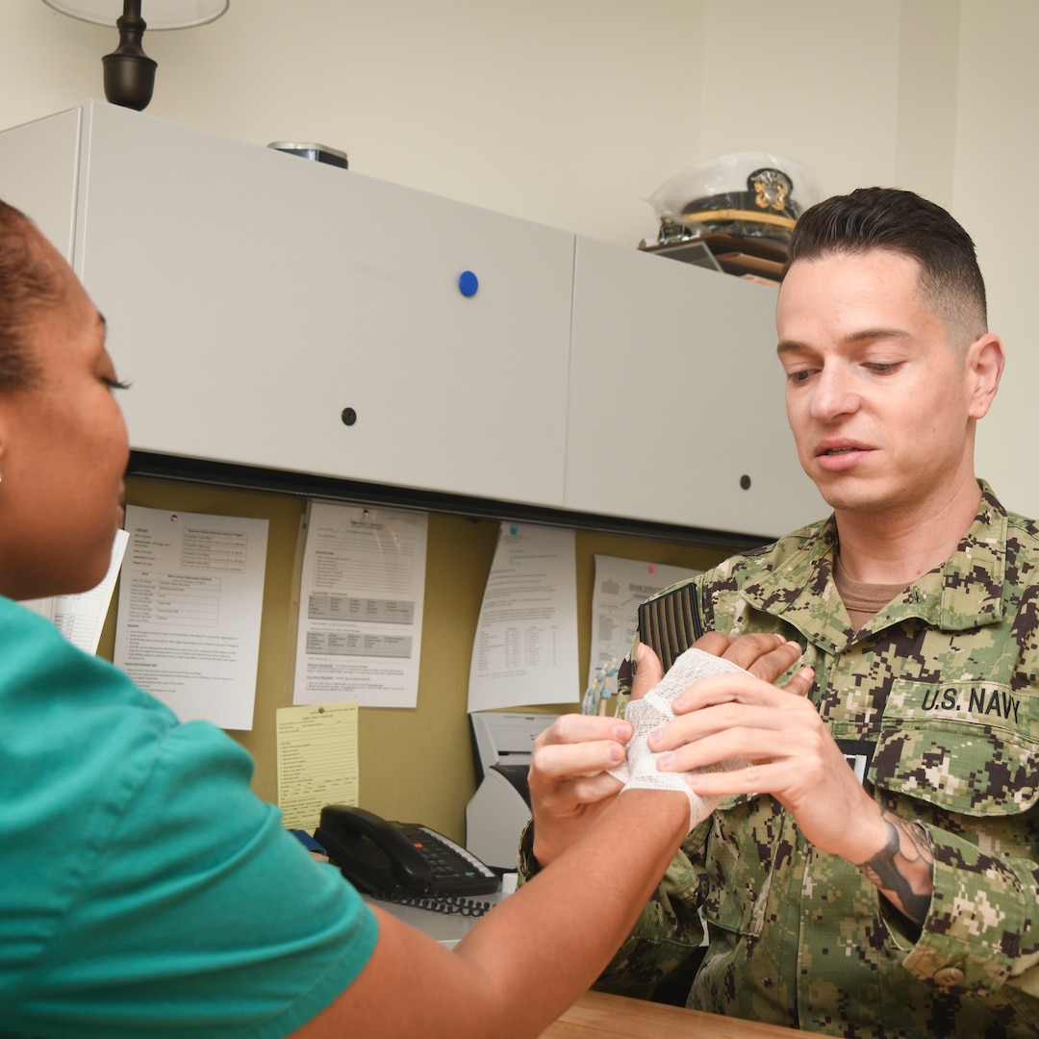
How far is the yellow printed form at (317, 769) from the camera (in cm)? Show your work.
Opposite edges: (308, 705), (310, 835)
Physical span parallel to the image plane: about 20.0 cm
Span in pixels = sqrt((310 - 308)^2 + (835 - 705)^2) = 130 px
Focal length: about 1270 px
Depth = focal length * physical span / span in pixels = 1270 * 20.0 / 130 = 195.4 cm
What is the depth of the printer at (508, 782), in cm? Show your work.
Opposite edges: (514, 711), (507, 871)
Physical span parallel to the image plane: about 25.8 cm
Span in pixels = sqrt((514 - 507)^2 + (871 - 711)^2) = 160 px
Depth = focal length * physical span / span in pixels = 1270 * 25.8 / 160 = 204.8 cm
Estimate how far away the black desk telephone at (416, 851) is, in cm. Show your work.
Opposite edges: (314, 837), (497, 886)
Physical span parallel to the image plane: about 25.5 cm
Span in pixels = sqrt((497 - 314)^2 + (886 - 837)^2) = 189 px
Depth = focal length * physical span / span in pixels = 1270 * 25.5 / 189 = 171.3 cm
